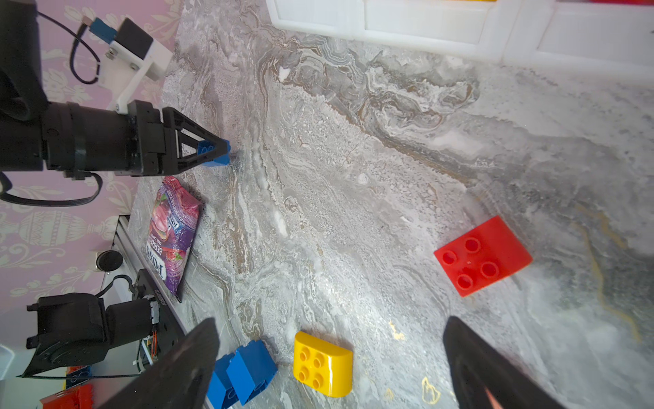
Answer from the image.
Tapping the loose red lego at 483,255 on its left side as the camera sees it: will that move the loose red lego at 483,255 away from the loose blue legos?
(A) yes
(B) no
A
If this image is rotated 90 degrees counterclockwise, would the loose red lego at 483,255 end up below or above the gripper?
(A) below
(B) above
B
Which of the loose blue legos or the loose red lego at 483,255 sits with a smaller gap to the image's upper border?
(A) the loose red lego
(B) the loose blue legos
A
